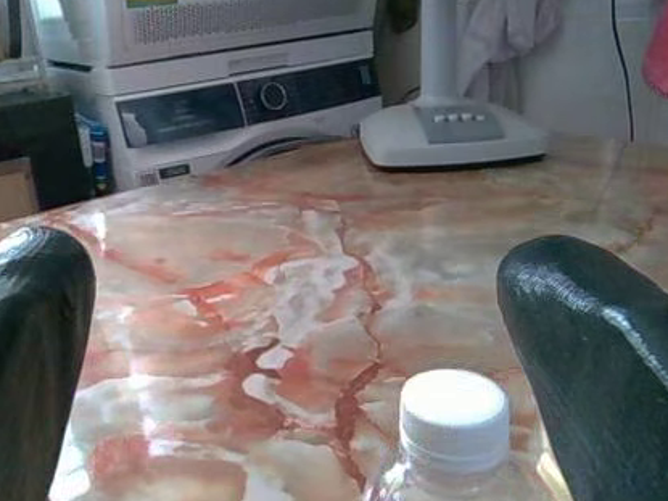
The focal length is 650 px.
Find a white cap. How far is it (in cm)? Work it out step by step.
Location: (453, 409)
Endpoints: (399, 422), (509, 422)
Apparent span = 509 − 399 = 110 px
True span ≈ 2.9 cm
Distance = focal length × true span ÷ apparent span = 650 × 2.9 ÷ 110 = 17.1 cm
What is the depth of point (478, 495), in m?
0.183
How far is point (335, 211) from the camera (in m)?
0.734
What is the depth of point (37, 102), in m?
1.092
